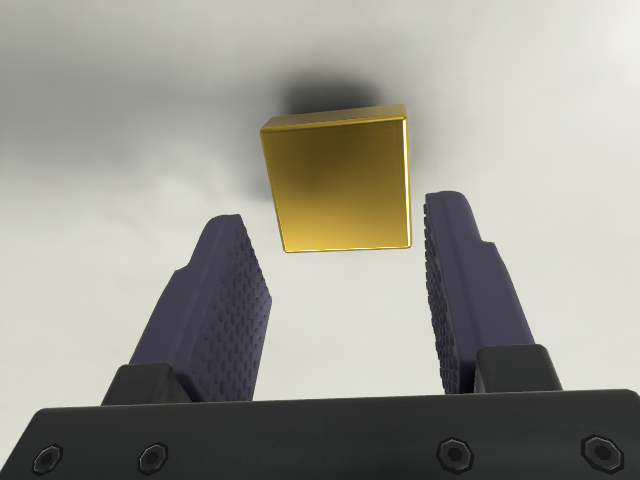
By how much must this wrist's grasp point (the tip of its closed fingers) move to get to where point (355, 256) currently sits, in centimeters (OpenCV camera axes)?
(1.2, 0.4, 8.3)

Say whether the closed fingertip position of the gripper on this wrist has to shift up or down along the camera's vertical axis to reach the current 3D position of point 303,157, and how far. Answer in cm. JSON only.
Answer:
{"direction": "up", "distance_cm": 3.2}

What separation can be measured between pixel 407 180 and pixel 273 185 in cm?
4.7

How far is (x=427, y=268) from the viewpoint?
12.3 cm

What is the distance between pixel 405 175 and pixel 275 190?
4.6 centimetres

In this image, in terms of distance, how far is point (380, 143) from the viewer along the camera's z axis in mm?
142

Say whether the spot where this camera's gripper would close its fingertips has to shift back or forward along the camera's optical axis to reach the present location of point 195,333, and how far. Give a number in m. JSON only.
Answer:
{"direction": "back", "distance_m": 0.040}

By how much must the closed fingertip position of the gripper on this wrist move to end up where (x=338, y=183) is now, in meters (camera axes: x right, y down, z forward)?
(0.001, -0.024, 0.020)

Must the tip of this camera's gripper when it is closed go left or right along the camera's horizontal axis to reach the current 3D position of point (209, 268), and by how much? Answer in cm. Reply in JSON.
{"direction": "left", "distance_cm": 3.3}

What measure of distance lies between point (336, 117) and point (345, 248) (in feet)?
0.158

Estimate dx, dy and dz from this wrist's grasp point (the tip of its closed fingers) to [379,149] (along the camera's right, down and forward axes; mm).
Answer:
(14, -34, 12)

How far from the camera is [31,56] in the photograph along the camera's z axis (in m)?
0.160

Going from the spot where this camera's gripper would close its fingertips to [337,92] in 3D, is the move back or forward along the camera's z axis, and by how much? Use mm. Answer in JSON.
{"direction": "forward", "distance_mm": 30}

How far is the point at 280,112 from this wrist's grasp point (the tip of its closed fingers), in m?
0.068

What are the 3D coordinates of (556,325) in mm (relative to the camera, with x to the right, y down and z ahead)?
(130, 47, 237)

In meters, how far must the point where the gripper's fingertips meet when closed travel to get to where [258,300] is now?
0.028

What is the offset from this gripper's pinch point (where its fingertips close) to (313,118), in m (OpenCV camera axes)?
(-0.008, -0.046, 0.017)

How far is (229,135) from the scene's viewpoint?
6.91 inches

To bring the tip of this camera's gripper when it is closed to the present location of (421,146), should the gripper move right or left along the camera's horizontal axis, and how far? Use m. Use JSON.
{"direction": "right", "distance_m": 0.035}

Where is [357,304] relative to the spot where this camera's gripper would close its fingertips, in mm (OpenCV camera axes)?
(15, 31, 106)
